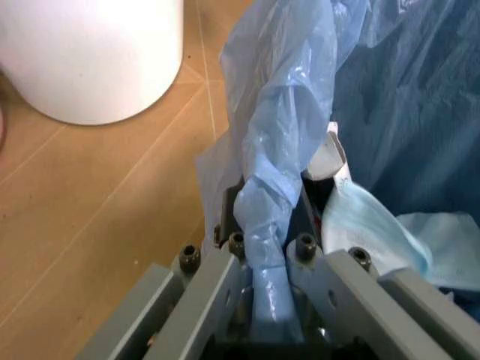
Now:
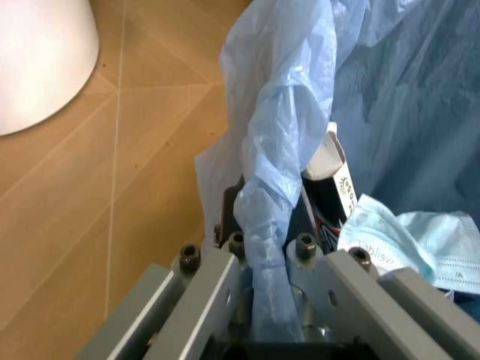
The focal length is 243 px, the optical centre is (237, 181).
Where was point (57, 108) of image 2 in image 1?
[158, 97]
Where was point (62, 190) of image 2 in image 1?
[176, 175]
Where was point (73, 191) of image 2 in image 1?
[185, 177]
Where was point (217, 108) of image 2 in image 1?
hidden
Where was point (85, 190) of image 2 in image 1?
[196, 176]
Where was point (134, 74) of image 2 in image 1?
[218, 66]
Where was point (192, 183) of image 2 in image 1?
hidden
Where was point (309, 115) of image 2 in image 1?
moved
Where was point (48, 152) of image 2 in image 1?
[155, 140]
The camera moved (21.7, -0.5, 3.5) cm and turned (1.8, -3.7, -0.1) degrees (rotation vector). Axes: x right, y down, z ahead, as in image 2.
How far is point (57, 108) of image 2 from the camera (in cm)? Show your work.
In image 1: (158, 97)
Lens distortion: small, but non-square pixels can throw off triangulation
Depth: about 45.4 cm
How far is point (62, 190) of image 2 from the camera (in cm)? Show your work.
In image 1: (176, 175)
Lens distortion: small
Corrected for the turn = (176, 175) rotated by (-1.8, 3.7, 0.1) degrees = (192, 183)
Shift in x = 192 - 62 = 130 px
Pixels from centre = 192 - 237 = -45 px
Depth = (focal length * move right - pixels from centre * move ahead) / shift = (243 * 21.7 - (-45) * 3.5) / 130 = (5273.1 - (-157.5)) / 130 = 5430.6 / 130 = 41.8 cm
